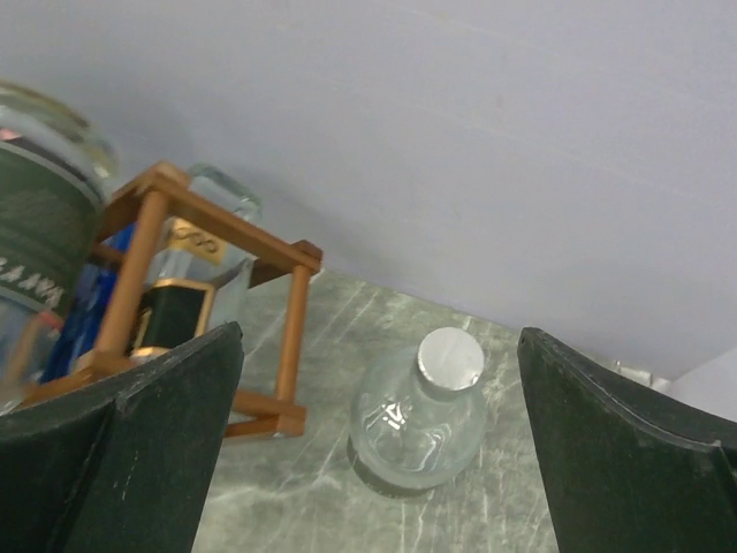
Q: distance between the bottle located at column 418, row 426 and pixel column 1, row 383?

Around 0.214 metres, point to point.

From where this photo was taken, how far away is the bottle located at column 418, row 426?

It's 0.309 metres away.

Is pixel column 499, row 402 less than 0.3 metres away from where the picture was taken? Reply YES or NO.

NO

Tell me how far into the scene pixel column 426, row 283 sits, measured from the camera.

Depth: 0.504 metres.

Find the real distance, not the image one, between pixel column 234, row 175 and pixel column 438, row 285.

Straight line: 0.221 metres.

Can you tell if pixel column 70, row 483 is closer to the camera than pixel column 183, row 495? Reply YES or NO.

YES

